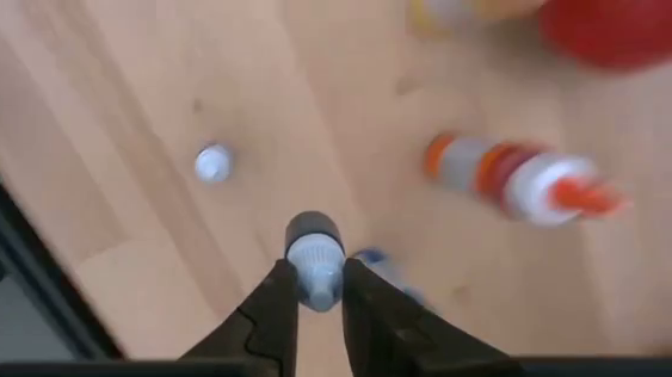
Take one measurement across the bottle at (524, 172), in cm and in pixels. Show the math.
True span ≈ 3.4 cm
Edges: (512, 216), (532, 145)
Apparent span = sqrt((532 - 512)^2 + (216 - 145)^2) = 74 px
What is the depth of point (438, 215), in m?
0.256
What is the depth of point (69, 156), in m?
0.226
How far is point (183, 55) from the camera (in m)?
0.215
